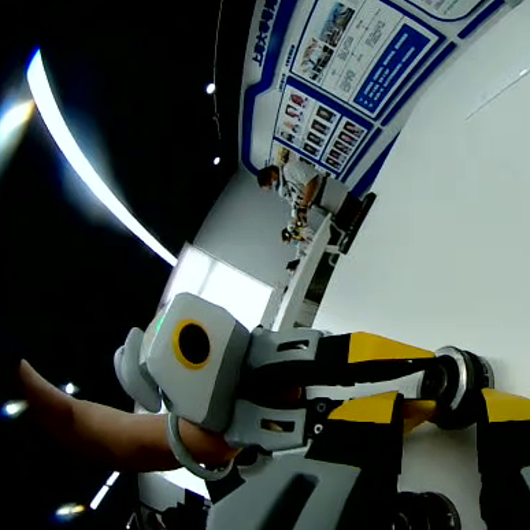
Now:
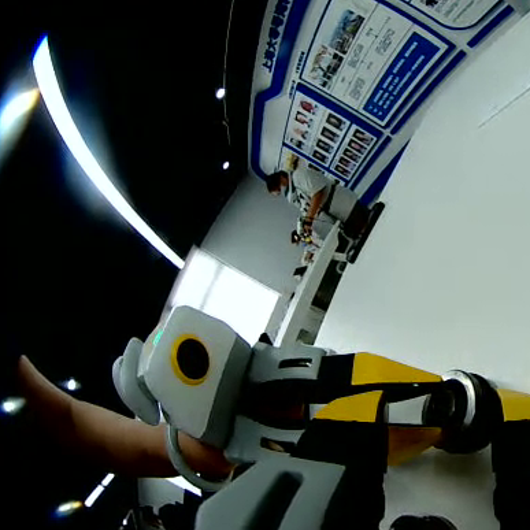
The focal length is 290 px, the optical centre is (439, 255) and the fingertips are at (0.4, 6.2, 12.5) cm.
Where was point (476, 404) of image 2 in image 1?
[467, 380]
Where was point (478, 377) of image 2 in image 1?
[470, 354]
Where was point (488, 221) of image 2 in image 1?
[478, 206]
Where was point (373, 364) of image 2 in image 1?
[368, 343]
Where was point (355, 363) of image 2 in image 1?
[351, 342]
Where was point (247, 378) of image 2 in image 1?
[246, 363]
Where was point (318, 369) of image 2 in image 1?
[315, 349]
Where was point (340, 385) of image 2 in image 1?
[337, 364]
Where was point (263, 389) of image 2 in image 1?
[262, 372]
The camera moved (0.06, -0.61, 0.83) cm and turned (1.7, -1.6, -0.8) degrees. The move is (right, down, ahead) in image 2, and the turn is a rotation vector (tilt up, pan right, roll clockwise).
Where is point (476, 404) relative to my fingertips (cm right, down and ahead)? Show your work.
Match in image 1: (467, 380)
Lens distortion: too large to triangulate
Depth ≈ 10.9 cm
Right of the camera ≈ 1.5 cm
Down from the camera ≈ 6.2 cm
From the fingertips = (right, down, depth) − fingertips = (1.5, 6.2, 10.9) − (0.4, 6.2, 12.5) = (1.1, 0.0, -1.6) cm
Between the fingers? yes
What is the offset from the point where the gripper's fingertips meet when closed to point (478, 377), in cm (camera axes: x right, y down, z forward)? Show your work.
Match in image 1: (470, 354)
Lens distortion: too large to triangulate
Depth ≈ 13.3 cm
Right of the camera ≈ 1.9 cm
Down from the camera ≈ 6.0 cm
From the fingertips = (right, down, depth) − fingertips = (1.9, 6.0, 13.3) − (0.4, 6.2, 12.5) = (1.5, -0.2, 0.8) cm
Between the fingers? maybe
